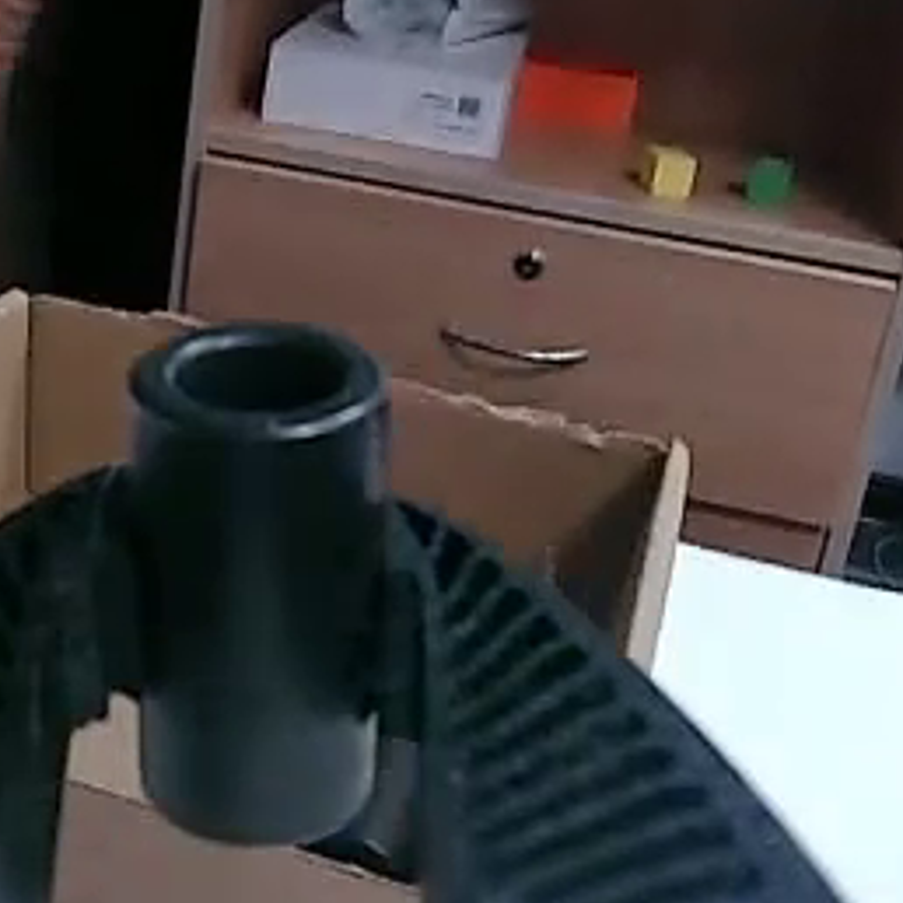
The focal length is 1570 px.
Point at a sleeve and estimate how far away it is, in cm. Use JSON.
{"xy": [257, 502], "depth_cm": 12.2}
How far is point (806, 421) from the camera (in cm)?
128.8
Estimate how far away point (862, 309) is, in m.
1.254
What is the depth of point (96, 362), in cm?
40.9
